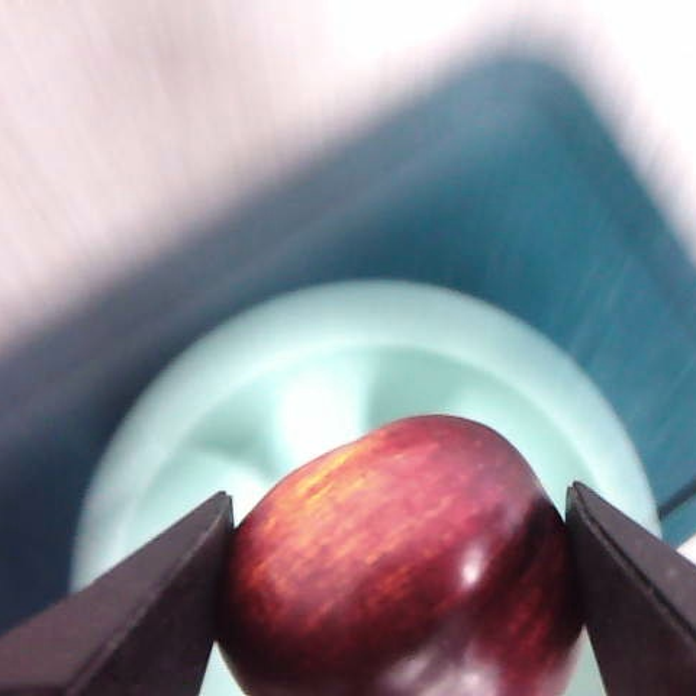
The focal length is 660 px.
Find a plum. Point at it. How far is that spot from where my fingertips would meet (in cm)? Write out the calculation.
Where the fingertips would meet: at (407, 506), depth ≈ 12.3 cm
Plum: at (405, 557), depth ≈ 9.4 cm
Forward = object depth - fingertip depth = 9.4 - 12.3 = -2.9 cm
Right of the fingertips ≈ -0.1 cm
Down from the fingertips ≈ 0.0 cm
Total distance = √(forward² + right² + down²) = √((-2.9)² + (-0.1)² + 0.0²) = 2.9 cm
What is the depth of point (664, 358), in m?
0.21
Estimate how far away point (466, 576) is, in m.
0.09
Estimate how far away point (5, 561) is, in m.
0.18
